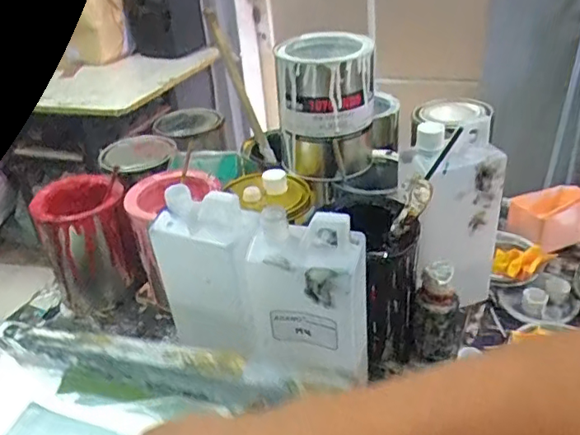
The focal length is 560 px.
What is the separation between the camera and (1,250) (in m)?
2.321

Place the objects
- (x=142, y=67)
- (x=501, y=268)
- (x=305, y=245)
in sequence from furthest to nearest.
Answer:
(x=142, y=67), (x=501, y=268), (x=305, y=245)

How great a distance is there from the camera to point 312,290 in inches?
18.20

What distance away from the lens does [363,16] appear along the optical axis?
2.065 meters

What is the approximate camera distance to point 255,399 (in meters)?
0.445

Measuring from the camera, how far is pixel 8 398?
57.1cm

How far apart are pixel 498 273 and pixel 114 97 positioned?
1.319m

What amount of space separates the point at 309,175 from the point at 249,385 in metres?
0.276

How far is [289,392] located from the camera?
0.436 metres

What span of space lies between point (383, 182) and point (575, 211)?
0.269 m

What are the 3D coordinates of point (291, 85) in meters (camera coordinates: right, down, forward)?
(0.001, -0.139, 0.584)

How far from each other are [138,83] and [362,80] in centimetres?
129.3

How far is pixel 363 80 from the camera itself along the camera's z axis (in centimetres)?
58.4

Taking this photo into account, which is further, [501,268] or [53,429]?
[501,268]

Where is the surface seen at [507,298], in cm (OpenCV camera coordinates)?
(25.8, 9.7, 66.3)

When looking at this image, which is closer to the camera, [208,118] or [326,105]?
[326,105]

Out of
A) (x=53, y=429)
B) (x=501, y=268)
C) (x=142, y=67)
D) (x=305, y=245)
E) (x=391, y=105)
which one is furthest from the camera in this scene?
(x=142, y=67)

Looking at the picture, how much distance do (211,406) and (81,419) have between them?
127 millimetres

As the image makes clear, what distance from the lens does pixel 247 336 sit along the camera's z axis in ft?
1.756

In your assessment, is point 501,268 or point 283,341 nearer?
point 283,341

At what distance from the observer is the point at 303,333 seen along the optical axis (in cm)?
49.4

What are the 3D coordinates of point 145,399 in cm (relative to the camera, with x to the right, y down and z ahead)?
(-13.6, 17.1, 52.4)

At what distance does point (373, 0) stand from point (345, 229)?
179.9cm
